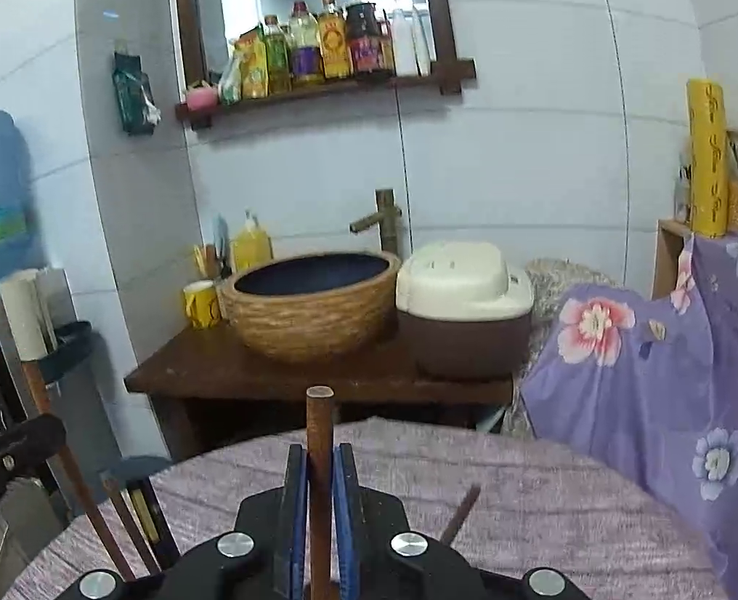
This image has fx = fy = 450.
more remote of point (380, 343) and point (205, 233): point (205, 233)
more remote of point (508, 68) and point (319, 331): point (508, 68)
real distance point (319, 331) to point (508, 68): 790 mm
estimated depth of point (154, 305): 993 mm
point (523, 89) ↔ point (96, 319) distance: 1160 mm
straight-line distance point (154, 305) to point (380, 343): 554 mm
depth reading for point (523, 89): 978 mm
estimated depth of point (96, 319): 892 mm
